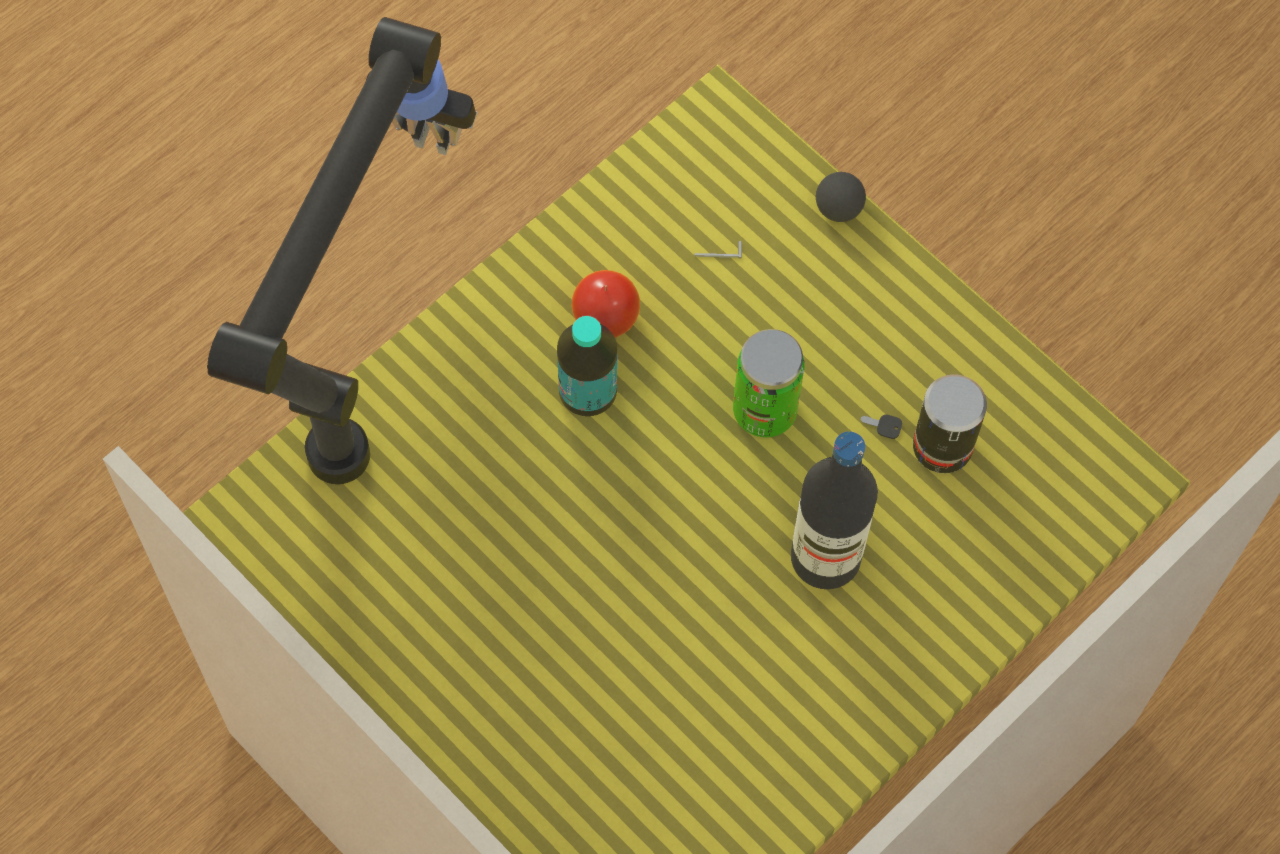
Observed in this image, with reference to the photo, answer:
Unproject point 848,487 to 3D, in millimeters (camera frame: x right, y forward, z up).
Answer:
(206, 2554, -60)

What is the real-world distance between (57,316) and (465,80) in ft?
2.269

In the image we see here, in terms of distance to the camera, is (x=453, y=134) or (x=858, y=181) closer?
(x=453, y=134)

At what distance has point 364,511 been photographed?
279.1 centimetres

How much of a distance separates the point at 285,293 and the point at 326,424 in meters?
0.345

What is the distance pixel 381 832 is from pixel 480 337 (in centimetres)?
56.6

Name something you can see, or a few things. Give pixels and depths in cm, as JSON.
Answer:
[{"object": "can", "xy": [949, 423], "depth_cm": 270.6}, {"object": "ball", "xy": [840, 196], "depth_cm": 289.1}]

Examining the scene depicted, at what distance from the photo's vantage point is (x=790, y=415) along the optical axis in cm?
279.5

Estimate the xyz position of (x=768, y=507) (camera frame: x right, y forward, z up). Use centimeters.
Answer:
(13.9, 279.8, -8.7)

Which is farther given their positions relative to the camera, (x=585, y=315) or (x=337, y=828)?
(x=337, y=828)

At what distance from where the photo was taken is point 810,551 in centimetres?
268.0

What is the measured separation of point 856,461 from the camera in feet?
8.207

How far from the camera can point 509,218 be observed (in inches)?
147.65

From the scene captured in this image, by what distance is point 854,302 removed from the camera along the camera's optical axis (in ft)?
9.507

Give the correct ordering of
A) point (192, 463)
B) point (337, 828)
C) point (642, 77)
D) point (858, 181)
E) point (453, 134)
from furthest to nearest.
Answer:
point (642, 77), point (192, 463), point (337, 828), point (858, 181), point (453, 134)

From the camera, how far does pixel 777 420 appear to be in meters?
2.786

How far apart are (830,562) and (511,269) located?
518 millimetres

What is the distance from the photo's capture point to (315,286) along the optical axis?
145.79 inches
